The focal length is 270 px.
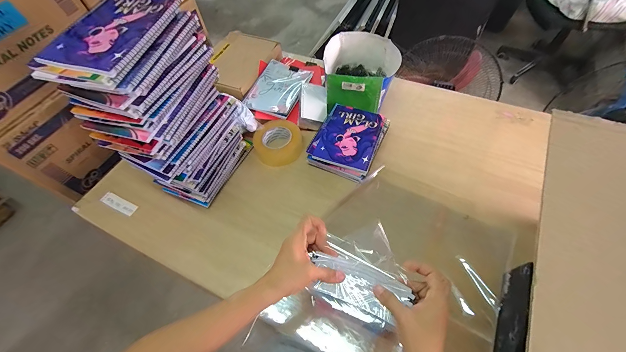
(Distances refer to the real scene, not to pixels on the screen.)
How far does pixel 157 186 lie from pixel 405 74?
976 mm

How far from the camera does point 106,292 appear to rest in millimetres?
1732

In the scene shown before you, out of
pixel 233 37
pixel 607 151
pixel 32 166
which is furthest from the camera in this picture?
pixel 233 37

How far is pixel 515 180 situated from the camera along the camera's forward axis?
0.699m

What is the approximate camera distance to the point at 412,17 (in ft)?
7.024

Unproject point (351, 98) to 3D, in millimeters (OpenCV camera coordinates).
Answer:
(113, -228, 793)

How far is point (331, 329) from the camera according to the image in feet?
2.099

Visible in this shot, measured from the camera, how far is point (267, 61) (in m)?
0.970

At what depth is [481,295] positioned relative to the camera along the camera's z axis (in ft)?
1.786

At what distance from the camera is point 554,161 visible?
15.17 inches

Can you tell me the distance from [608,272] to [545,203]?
9.1cm

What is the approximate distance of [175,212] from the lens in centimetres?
73.8

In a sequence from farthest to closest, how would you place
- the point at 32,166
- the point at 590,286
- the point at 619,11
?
the point at 619,11, the point at 32,166, the point at 590,286

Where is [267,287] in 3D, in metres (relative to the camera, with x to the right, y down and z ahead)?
(-0.063, 0.154, 0.371)

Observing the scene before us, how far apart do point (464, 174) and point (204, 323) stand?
707 millimetres

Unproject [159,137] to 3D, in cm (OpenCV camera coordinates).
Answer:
(-27.1, -6.8, 47.4)

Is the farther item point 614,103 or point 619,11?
point 619,11

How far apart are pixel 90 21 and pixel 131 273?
5.868 feet

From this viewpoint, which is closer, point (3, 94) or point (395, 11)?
point (3, 94)

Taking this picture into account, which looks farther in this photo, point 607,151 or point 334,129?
point 334,129

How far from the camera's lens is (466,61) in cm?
101.5

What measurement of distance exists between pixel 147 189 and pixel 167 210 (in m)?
0.088

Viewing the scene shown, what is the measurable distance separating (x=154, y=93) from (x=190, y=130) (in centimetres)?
13.5
